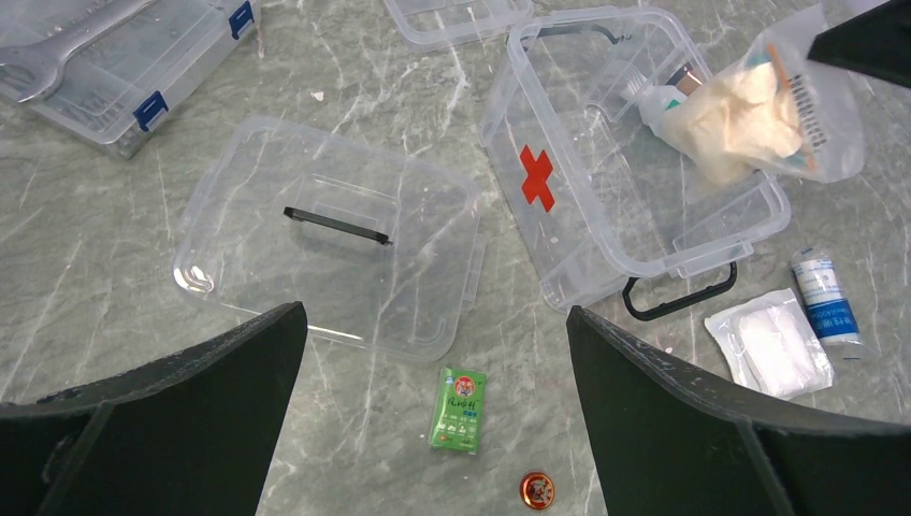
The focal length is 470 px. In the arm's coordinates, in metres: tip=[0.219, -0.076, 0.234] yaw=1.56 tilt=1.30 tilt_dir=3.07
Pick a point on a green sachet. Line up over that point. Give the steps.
Green sachet: at (460, 398)
Spot straight below the gripper: (380, 397)
Gap right in the image ≈ 0.057 m
Gap up in the image ≈ 0.000 m
Image right, in the arm's axes = (cos(yaw), sin(yaw)) = (cos(1.56), sin(1.56)) = (0.011, 1.000)
Image up, in the arm's axes = (-sin(yaw), cos(yaw)) = (-1.000, 0.011)
Move = gap right × image right + gap up × image up = 0.057 × (0.011, 1.000) + 0.000 × (-1.000, 0.011) = (0.001, 0.057) m
Target = tip + move = (0.219, -0.076) + (0.001, 0.057) = (0.220, -0.019) m
Length of the move = √(0.001² + 0.057²) = 0.057 m
Lined up before moving (within 0.02 m)? 0.057 ≥ 0.02, so no
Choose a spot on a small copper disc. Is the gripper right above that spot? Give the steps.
Small copper disc: at (536, 488)
Spot straight below the gripper: (380, 397)
Gap right in the image ≈ 0.121 m
Gap up in the image ≈ -0.062 m
Image right, in the arm's axes = (cos(yaw), sin(yaw)) = (cos(1.56), sin(1.56)) = (0.011, 1.000)
Image up, in the arm's axes = (-sin(yaw), cos(yaw)) = (-1.000, 0.011)
Move = gap right × image right + gap up × image up = 0.121 × (0.011, 1.000) + (-0.062) × (-1.000, 0.011) = (0.063, 0.120) m
Target = tip + move = (0.219, -0.076) + (0.063, 0.120) = (0.282, 0.044) m
Length of the move = √(0.063² + 0.120²) = 0.136 m
Lined up (within 0.02 m)? 0.136 ≥ 0.02, so no
